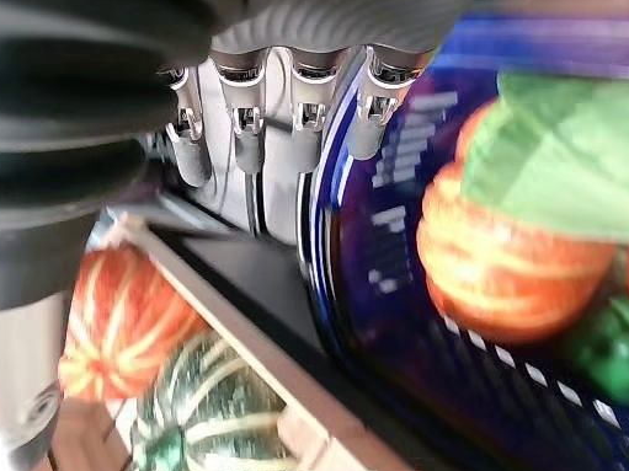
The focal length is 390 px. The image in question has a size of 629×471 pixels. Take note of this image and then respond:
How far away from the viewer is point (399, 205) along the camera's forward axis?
0.40 metres

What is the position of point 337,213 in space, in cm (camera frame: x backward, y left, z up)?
(-37.9, -2.2, 2.1)

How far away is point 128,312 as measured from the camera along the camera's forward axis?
1.417 feet

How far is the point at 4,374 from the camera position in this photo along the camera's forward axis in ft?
0.21

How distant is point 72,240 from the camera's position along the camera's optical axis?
5.9 cm

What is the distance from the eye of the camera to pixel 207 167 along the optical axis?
180 mm

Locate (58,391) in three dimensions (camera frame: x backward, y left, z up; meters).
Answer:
(-0.078, 0.056, -0.034)

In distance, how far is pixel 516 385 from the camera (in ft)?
1.24

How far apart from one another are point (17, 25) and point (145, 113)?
2.0 cm

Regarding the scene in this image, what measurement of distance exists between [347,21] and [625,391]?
1.262 ft

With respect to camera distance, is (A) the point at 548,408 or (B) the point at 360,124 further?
(A) the point at 548,408

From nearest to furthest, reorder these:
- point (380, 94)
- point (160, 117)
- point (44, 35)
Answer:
point (44, 35)
point (160, 117)
point (380, 94)

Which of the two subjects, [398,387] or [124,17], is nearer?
[124,17]

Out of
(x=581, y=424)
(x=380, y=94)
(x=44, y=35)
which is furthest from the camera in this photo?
(x=581, y=424)

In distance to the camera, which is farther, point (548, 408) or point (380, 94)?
point (548, 408)

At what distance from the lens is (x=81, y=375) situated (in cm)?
43.5

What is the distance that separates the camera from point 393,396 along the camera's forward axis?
0.37m

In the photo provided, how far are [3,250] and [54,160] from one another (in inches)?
0.62

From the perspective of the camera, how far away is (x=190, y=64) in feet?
0.20

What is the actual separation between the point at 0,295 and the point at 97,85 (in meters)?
0.04

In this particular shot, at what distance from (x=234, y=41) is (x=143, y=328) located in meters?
0.42

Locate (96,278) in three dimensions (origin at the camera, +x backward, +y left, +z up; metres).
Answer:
(-0.441, 0.261, -0.051)

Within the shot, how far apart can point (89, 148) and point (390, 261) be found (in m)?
0.39
